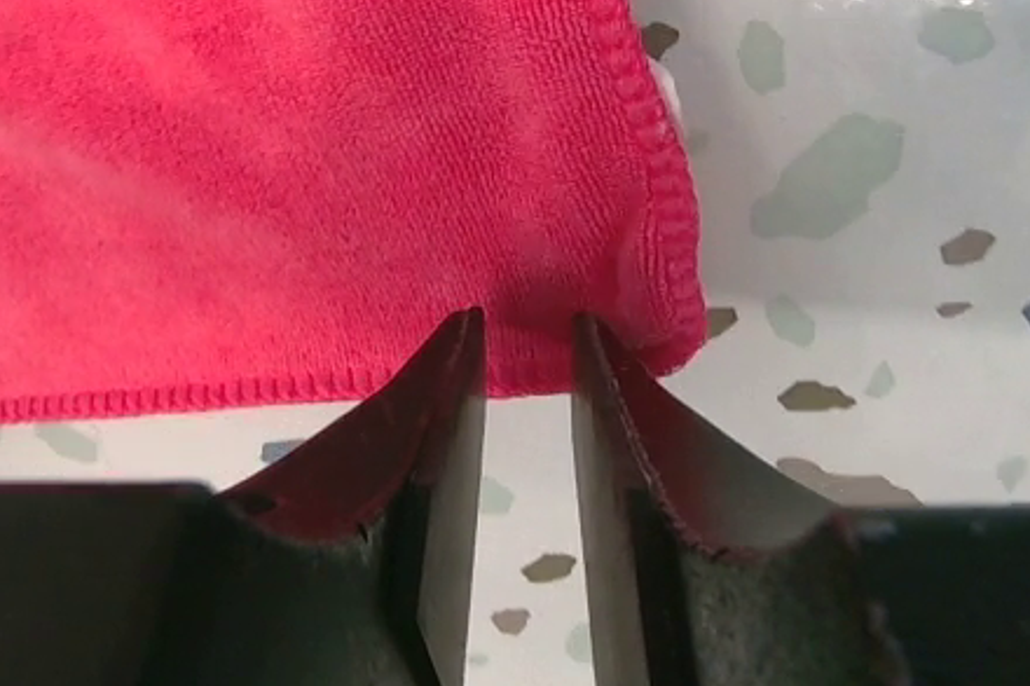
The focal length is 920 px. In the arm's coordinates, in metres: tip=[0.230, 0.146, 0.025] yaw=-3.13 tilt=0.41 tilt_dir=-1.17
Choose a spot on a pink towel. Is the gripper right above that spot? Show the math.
Pink towel: at (204, 57)
Where the gripper would land: (536, 295)
Gap right in the image ≈ -0.055 m
Gap up in the image ≈ 0.039 m
Image right, in the arm's axes = (cos(yaw), sin(yaw)) = (cos(-3.13), sin(-3.13)) = (-1.000, -0.012)
Image up, in the arm's axes = (-sin(yaw), cos(yaw)) = (0.012, -1.000)
Move = gap right * image right + gap up * image up = -0.055 * (-1.000, -0.012) + 0.039 * (0.012, -1.000) = (0.055, -0.038) m
New position = tip + move = (0.230, 0.146) + (0.055, -0.038) = (0.285, 0.108) m
Length of the move = sqrt(0.055^2 + (-0.038)^2) = 0.067 m
Lined up (within 0.02 m)? 0.067 >= 0.02, so no
